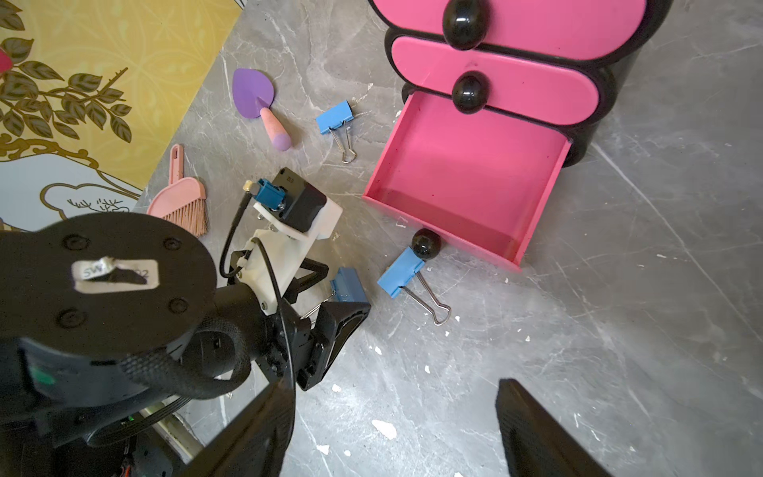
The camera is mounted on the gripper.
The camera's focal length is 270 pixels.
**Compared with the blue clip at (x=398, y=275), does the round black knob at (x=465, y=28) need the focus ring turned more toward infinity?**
No

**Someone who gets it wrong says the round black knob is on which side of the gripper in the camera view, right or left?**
Left

